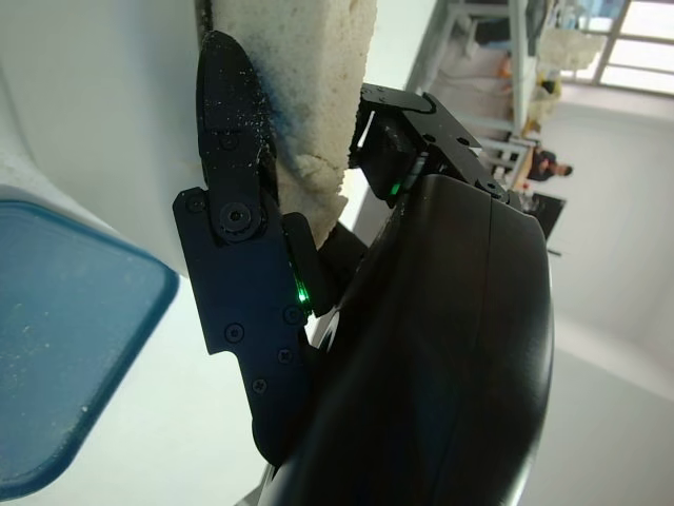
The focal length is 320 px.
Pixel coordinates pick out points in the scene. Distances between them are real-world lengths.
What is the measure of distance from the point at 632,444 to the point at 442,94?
2784 millimetres

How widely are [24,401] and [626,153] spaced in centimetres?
404.4

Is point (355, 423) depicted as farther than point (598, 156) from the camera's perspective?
No

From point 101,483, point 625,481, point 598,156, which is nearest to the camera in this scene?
point 101,483

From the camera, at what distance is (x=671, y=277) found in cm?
247.9

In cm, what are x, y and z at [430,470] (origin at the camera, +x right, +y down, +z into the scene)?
(1.6, 3.5, 5.0)

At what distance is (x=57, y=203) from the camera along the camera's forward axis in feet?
0.71

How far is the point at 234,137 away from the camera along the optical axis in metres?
0.08

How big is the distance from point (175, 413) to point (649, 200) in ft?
12.45

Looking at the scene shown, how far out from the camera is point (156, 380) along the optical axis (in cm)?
34.9

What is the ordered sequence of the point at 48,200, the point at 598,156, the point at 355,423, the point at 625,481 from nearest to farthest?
1. the point at 355,423
2. the point at 48,200
3. the point at 625,481
4. the point at 598,156

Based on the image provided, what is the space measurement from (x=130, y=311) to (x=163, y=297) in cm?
3.2

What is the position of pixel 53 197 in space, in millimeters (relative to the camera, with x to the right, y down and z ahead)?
(-185, -34, 213)

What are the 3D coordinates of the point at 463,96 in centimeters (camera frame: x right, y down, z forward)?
(104.7, -114.2, 238.9)

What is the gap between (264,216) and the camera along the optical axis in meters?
0.07

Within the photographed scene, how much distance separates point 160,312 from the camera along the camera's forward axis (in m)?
0.32

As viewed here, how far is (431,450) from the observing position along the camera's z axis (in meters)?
0.05

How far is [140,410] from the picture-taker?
34.6 cm

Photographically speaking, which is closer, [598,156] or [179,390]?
[179,390]

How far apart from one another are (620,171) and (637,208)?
365 millimetres

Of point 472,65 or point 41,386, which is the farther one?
point 472,65

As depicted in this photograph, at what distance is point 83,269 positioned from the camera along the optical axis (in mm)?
252

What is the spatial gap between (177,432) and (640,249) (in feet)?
11.86
